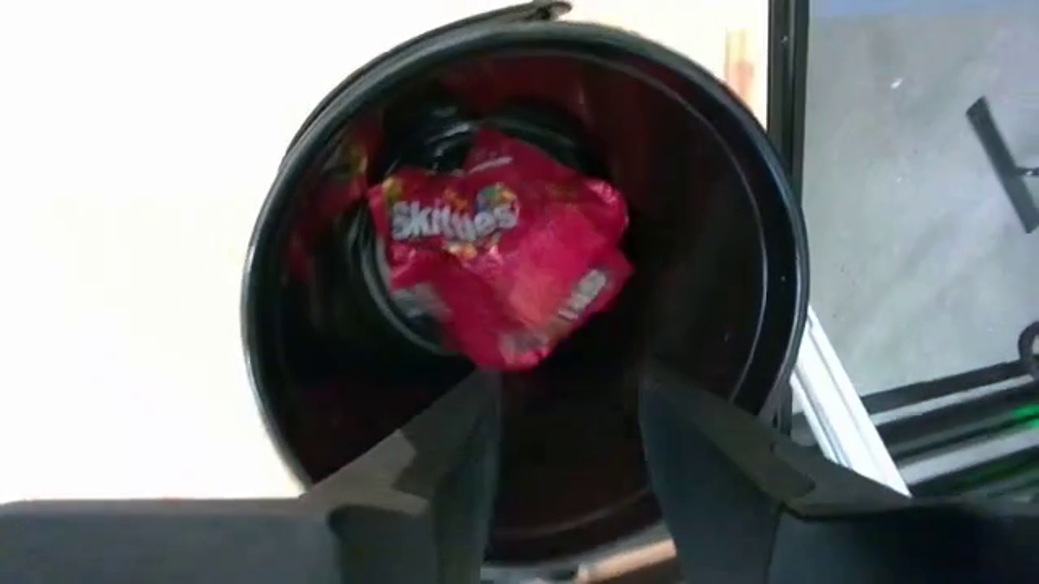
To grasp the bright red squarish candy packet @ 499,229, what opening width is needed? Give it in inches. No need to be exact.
Approx. 3 in.
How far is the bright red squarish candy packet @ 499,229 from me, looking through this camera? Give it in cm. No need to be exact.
Approx. 20 cm.
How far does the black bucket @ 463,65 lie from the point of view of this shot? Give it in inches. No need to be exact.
Approx. 4 in.
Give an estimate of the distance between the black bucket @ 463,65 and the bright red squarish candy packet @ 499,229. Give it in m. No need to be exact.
Approx. 0.09 m.
